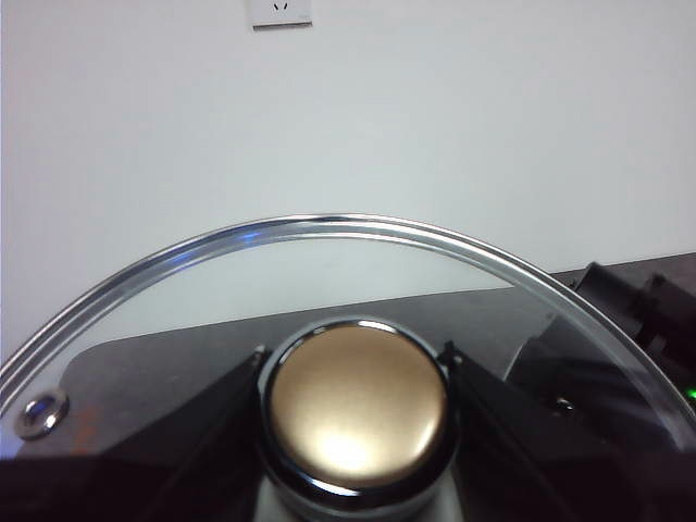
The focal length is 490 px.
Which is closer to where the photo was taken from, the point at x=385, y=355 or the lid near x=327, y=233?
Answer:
point at x=385, y=355
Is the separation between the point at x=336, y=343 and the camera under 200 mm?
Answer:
yes
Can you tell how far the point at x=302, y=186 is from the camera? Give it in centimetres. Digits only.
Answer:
83
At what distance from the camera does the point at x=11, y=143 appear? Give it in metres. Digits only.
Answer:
0.75
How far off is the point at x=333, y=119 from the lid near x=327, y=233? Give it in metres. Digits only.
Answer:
0.62
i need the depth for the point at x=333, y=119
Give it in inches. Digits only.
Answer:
32
